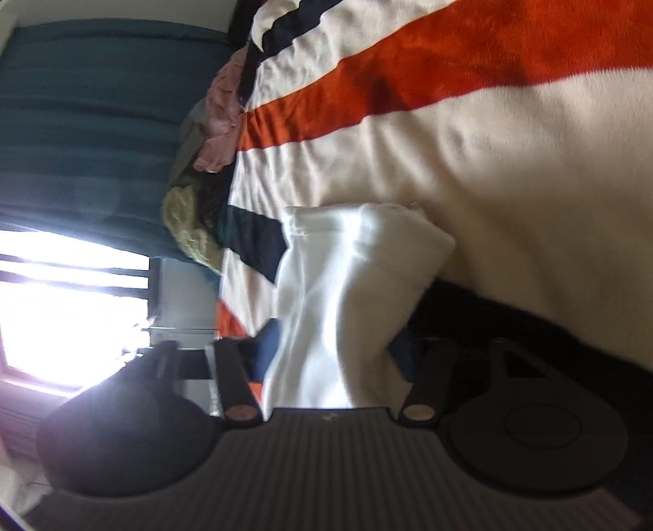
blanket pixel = (509, 172)
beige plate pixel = not visible
